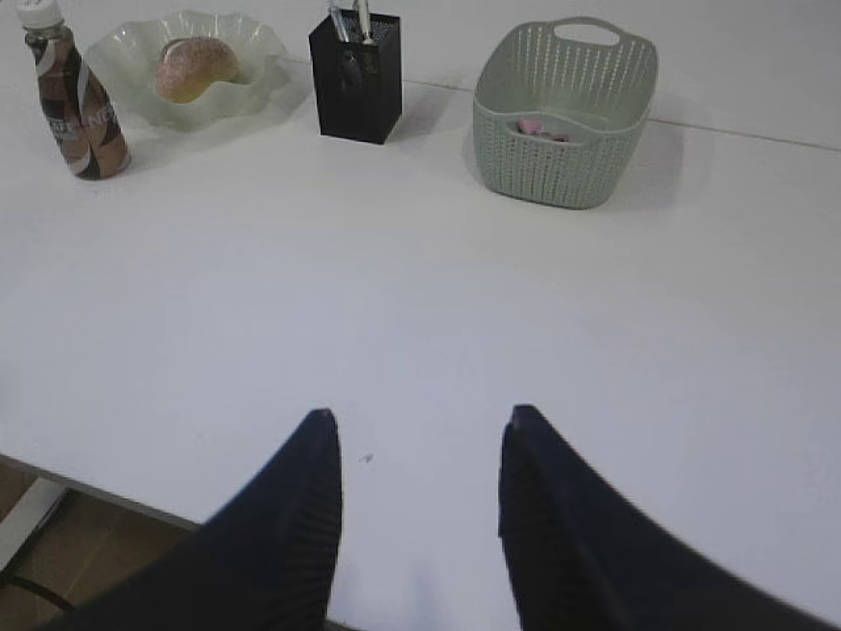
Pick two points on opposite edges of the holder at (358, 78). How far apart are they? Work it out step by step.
Real span ~ 9.1 cm
Opposite edges: (314, 79), (401, 76)
Span in the image = sqrt((401 - 314)**2 + (79 - 76)**2) = 87 px
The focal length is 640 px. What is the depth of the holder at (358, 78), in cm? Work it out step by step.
Distance from the camera = focal length * real span / span in the image = 640 * 9.1 / 87 = 66.9 cm
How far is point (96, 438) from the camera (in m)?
0.429
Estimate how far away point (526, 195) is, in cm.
60.7
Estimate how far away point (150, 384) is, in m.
0.461
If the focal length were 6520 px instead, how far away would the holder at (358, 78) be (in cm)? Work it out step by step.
Distance from the camera = focal length * real span / span in the image = 6520 * 9.1 / 87 = 682.0 cm
